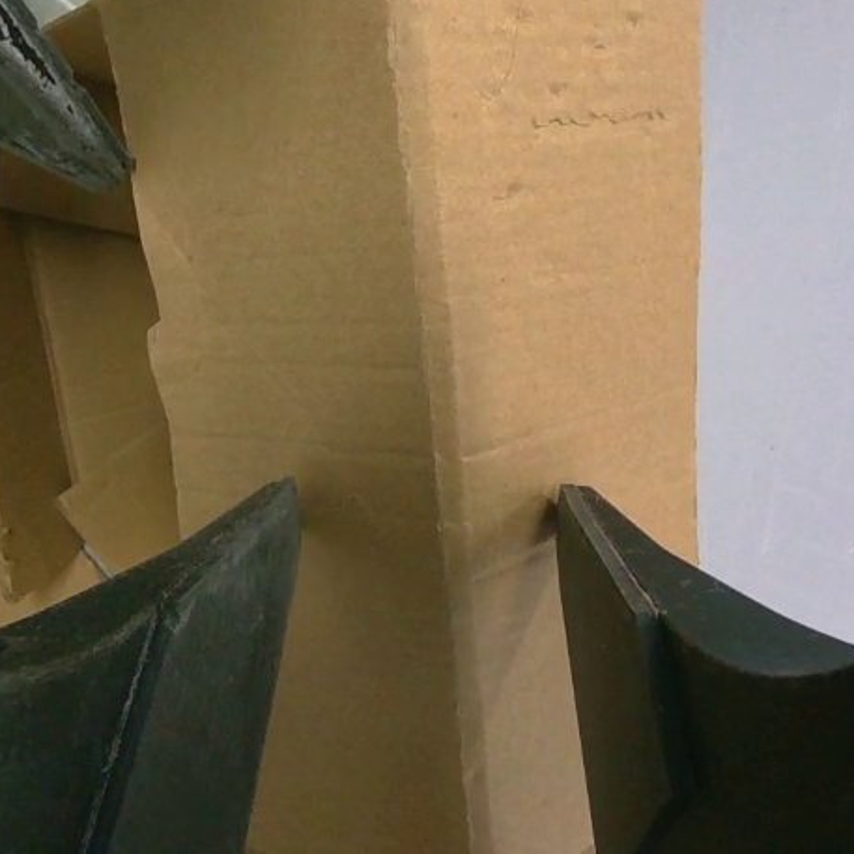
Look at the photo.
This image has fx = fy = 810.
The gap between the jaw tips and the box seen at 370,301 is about 4 centimeters.
